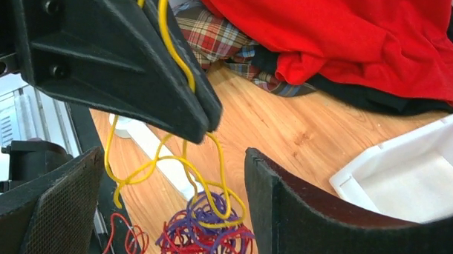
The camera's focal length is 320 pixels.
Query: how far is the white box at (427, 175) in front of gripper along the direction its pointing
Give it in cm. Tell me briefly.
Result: Close to 13 cm.
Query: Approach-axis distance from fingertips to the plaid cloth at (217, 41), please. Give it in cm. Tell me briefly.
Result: About 34 cm.
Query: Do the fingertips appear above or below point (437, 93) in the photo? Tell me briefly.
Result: In the photo, the fingertips are below point (437, 93).
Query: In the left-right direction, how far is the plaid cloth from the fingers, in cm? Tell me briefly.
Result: 5 cm right.
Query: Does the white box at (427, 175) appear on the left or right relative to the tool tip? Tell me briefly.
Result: Right!
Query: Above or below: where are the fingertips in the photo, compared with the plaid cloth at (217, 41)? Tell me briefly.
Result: The fingertips appear below the plaid cloth at (217, 41) in the photo.
